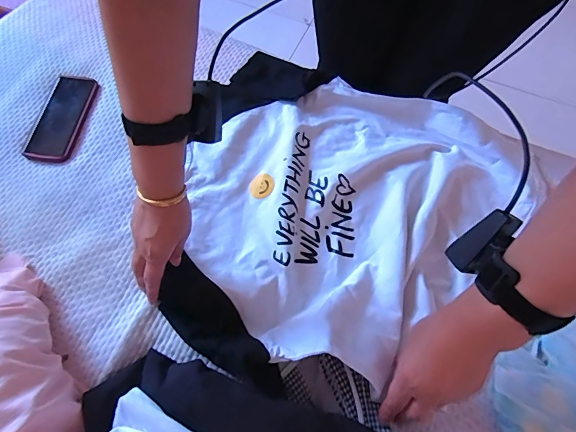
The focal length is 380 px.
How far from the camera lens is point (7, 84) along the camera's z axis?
24.92 inches

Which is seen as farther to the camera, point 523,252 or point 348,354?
point 348,354

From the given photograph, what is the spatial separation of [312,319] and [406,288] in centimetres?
13.7

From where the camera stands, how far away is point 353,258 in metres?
0.573

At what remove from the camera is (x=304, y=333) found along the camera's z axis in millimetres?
475

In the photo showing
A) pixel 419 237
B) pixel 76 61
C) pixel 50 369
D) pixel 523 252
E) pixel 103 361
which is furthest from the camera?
pixel 76 61

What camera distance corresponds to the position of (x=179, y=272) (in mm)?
531

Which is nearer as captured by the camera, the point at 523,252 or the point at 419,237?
the point at 523,252

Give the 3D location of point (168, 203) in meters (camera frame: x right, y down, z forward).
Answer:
(-0.137, -0.015, 0.428)

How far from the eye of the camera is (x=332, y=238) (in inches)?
22.58

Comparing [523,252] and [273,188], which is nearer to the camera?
[523,252]

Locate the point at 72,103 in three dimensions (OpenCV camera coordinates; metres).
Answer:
(-0.388, -0.201, 0.632)

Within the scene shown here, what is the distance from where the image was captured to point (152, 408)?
16.20 inches

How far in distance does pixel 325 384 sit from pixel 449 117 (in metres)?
0.441

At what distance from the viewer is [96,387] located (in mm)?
465

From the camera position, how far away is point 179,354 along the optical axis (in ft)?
1.653

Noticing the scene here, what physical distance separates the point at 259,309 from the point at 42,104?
52.5 centimetres

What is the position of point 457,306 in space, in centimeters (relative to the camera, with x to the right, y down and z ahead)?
(15.9, 8.3, 40.2)

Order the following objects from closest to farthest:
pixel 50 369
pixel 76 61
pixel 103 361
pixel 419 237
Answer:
pixel 50 369 → pixel 103 361 → pixel 419 237 → pixel 76 61

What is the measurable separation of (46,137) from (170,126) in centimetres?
37.6

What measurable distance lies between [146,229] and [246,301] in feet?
0.547

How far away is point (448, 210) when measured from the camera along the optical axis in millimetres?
593

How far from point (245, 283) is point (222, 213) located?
0.112 m
